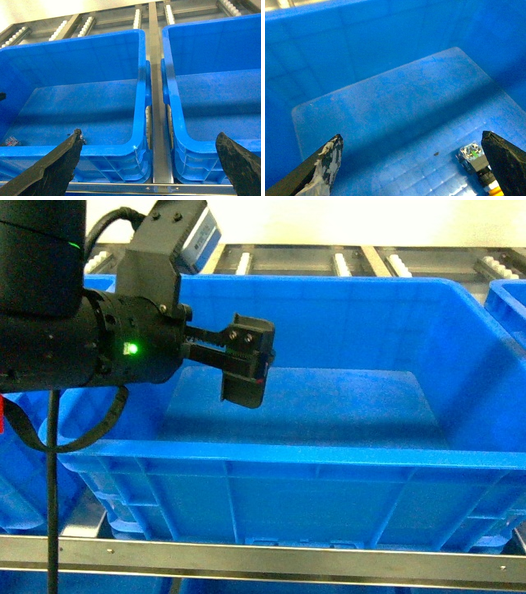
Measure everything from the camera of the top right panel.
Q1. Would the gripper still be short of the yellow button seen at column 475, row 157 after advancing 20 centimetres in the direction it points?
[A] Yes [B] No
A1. B

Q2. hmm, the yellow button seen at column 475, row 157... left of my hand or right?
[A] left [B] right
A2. B

